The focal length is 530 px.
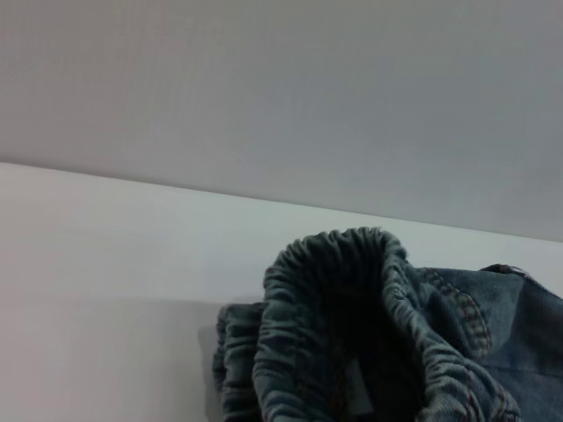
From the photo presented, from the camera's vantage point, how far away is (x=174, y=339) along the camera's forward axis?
0.254 m

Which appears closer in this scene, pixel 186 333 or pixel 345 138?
pixel 186 333

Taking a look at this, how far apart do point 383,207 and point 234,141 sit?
137 mm

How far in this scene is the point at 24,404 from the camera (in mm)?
206

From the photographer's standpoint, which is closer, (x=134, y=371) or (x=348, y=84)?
(x=134, y=371)

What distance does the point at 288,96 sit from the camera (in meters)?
0.326

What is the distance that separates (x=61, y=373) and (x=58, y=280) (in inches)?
2.09

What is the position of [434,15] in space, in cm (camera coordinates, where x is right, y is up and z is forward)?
(9.2, 11.6, 31.5)

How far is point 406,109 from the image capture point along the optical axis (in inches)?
13.95

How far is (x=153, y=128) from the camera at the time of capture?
31.8cm

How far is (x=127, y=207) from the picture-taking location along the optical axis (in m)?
0.320

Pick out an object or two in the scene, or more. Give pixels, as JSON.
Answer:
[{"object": "waistband", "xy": [352, 326]}]

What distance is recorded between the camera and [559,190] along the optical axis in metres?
0.450

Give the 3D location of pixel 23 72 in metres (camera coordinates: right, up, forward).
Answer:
(-0.130, 0.074, 0.281)

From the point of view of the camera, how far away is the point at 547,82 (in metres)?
0.375

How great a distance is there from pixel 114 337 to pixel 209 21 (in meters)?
0.167
